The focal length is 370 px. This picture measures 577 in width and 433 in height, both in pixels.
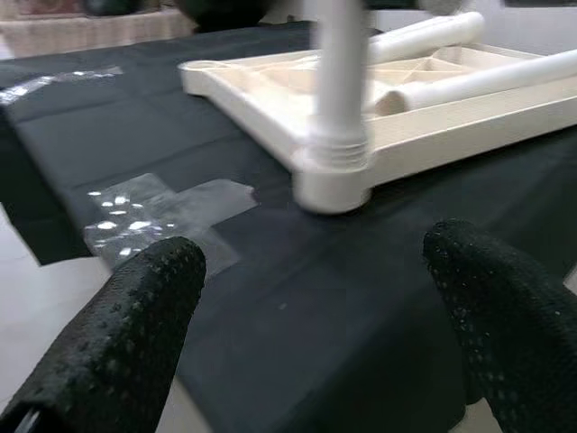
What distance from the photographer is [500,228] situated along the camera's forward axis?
26.2 centimetres

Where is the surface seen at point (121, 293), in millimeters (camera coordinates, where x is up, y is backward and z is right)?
(-14, -68, -32)

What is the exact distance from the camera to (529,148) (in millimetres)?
367

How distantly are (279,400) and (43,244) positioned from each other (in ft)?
2.784

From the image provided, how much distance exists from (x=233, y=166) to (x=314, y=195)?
0.100 metres

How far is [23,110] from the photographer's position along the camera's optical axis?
0.455 m

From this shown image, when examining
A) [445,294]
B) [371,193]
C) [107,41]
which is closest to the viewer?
[445,294]

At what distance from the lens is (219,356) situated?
6.96 inches

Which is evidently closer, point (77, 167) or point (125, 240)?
point (125, 240)

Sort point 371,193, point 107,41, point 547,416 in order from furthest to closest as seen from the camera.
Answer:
point 107,41, point 371,193, point 547,416

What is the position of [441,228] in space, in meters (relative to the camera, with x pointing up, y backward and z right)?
(-0.003, -0.097, 0.039)

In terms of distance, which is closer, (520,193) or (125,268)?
(125,268)

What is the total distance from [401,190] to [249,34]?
68.7 centimetres

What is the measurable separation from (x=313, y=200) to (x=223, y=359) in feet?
0.440

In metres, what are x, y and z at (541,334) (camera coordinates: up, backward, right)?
(-0.020, -0.061, 0.041)

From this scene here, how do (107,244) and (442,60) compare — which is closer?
(107,244)

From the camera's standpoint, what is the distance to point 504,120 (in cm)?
33.0

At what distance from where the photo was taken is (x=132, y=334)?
6.2 centimetres

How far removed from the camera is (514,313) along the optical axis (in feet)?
0.218

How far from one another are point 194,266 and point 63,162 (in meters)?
0.319

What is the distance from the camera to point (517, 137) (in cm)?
35.2

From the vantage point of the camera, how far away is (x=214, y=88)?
44.8cm
